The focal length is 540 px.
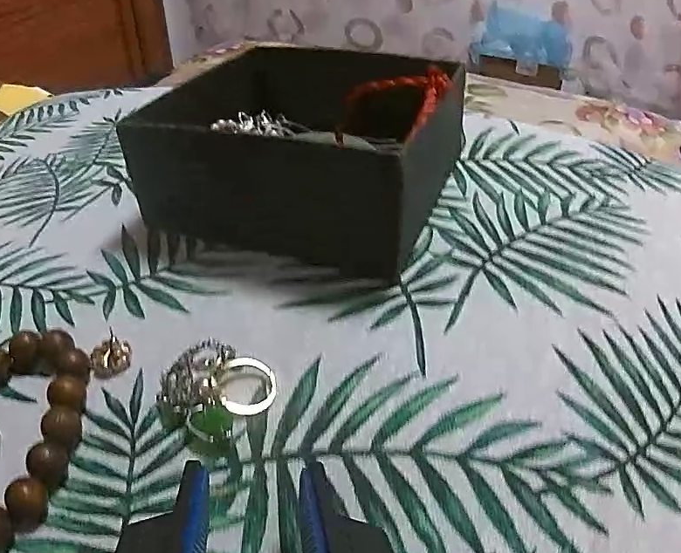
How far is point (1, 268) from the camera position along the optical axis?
230 millimetres

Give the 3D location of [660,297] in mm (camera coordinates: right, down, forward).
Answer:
(142, 4, 207)

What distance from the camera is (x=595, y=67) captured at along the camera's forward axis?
1.79 metres

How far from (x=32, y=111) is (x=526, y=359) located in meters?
0.47

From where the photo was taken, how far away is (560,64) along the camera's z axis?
1742 millimetres

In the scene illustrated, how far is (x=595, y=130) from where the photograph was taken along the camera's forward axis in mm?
1100

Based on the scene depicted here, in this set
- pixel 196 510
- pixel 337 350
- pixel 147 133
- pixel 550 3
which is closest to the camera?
pixel 196 510

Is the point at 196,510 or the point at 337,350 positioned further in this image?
the point at 337,350

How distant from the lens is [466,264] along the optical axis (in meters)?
0.22

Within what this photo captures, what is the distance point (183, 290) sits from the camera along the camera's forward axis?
0.21m

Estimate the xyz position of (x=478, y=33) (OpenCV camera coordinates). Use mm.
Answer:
(556, -945, 1895)

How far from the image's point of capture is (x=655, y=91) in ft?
5.67

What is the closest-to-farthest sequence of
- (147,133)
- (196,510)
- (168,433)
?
(196,510)
(168,433)
(147,133)

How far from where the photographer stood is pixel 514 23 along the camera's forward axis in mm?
1790

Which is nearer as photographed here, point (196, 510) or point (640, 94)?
point (196, 510)

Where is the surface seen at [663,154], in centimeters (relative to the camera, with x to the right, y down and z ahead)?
(73.5, -29.3, 103.8)

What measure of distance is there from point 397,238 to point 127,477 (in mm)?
124

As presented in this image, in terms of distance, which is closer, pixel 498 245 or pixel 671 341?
pixel 671 341

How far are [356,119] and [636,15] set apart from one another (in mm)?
1944

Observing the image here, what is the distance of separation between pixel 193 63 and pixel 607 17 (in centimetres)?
148.6

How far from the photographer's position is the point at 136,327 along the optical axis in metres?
0.20

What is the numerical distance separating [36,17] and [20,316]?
1074 mm

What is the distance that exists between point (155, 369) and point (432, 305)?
0.10 metres
